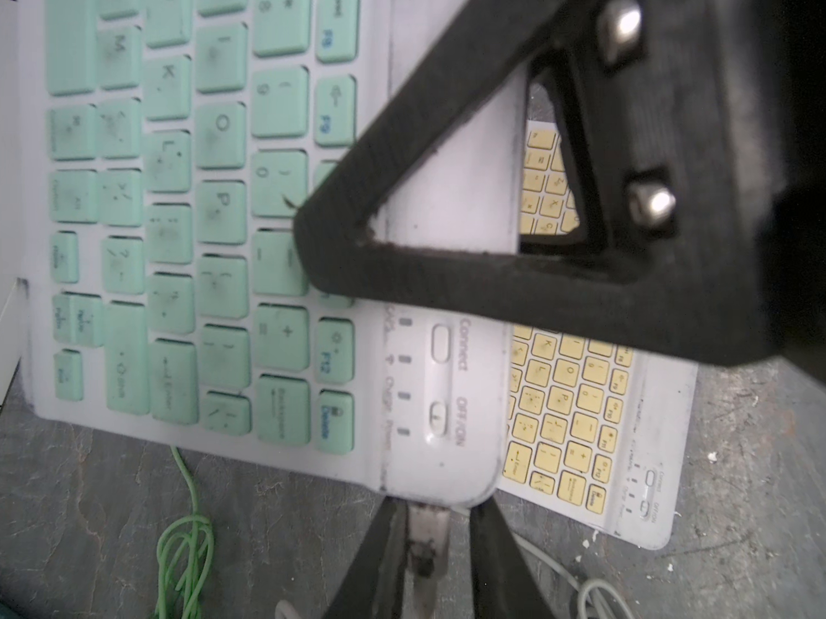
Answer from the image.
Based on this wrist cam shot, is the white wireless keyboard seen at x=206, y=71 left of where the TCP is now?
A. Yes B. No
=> A
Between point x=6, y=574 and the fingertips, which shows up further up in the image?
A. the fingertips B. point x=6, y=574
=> A
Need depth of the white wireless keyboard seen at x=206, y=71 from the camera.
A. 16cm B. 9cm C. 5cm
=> B
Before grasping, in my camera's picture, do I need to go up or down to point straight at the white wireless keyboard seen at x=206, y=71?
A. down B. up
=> B
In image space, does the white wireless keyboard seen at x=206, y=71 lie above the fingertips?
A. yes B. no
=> A
